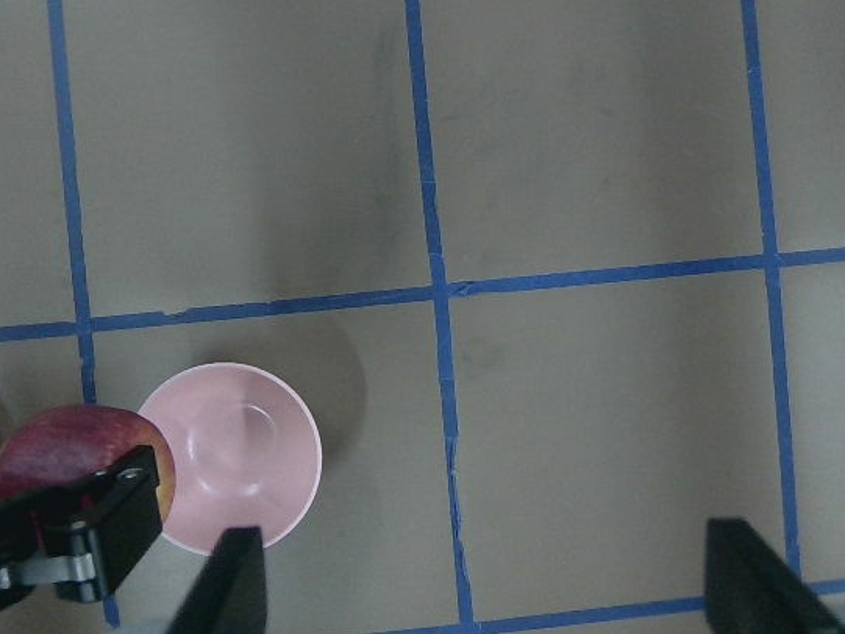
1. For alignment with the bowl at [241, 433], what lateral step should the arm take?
5.6 inches to the left
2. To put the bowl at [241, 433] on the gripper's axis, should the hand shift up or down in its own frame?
down
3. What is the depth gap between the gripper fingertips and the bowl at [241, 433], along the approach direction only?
approx. 12.9 inches
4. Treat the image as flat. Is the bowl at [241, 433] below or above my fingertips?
above
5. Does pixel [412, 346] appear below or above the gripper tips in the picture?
above
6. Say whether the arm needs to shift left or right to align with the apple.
left
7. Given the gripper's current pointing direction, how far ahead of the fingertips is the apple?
approx. 6.0 inches
